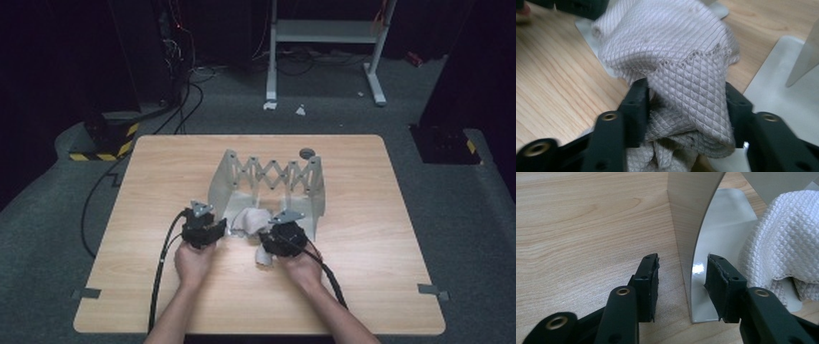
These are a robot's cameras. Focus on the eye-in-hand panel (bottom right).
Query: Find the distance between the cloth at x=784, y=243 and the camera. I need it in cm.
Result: ~11.0cm
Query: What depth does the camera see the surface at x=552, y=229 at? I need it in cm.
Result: ~12.6cm
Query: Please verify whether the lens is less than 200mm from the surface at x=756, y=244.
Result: yes
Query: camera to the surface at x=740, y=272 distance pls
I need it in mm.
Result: ~112mm
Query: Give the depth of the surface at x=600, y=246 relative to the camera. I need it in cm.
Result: ~12.2cm
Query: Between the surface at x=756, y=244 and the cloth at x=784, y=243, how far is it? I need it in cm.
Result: ~1.9cm
